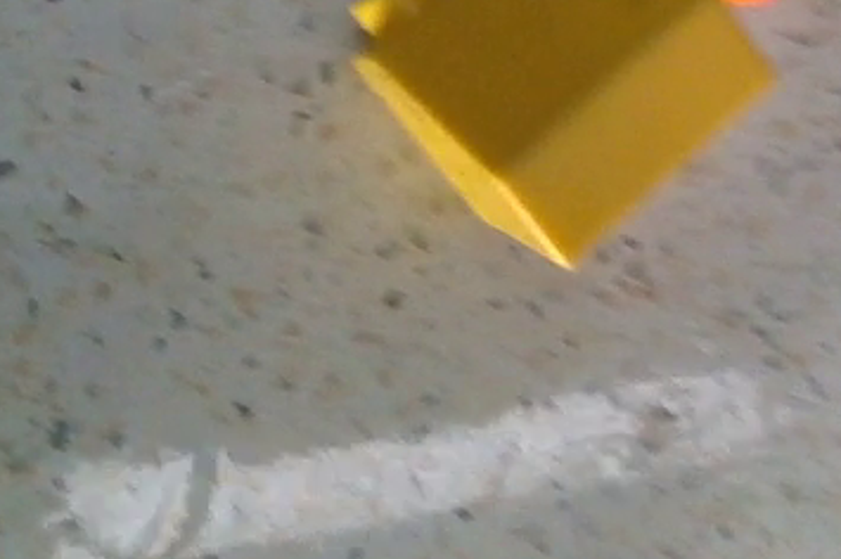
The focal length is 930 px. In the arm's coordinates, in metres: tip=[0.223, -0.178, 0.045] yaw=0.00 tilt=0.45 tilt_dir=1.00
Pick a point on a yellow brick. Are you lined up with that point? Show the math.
Yellow brick: at (562, 84)
Going straight down, the gripper lands at: (358, 393)
Gap right in the picture: about 0.016 m
Gap up in the picture: about 0.043 m
Picture right, in the arm's axes = (cos(yaw), sin(yaw)) = (cos(0.00), sin(0.00)) = (1.000, 0.000)
Picture up, in the arm's axes = (-sin(yaw), cos(yaw)) = (0.000, 1.000)
Move = gap right * picture right + gap up * picture up = 0.016 * (1.000, 0.000) + 0.043 * (0.000, 1.000) = (0.016, 0.043) m
Goal = tip + move = (0.223, -0.178) + (0.016, 0.043) = (0.239, -0.135) m
Length of the move = sqrt(0.016^2 + 0.043^2) = 0.046 m
Lined up (within 0.02 m)? 0.046 >= 0.02, so no
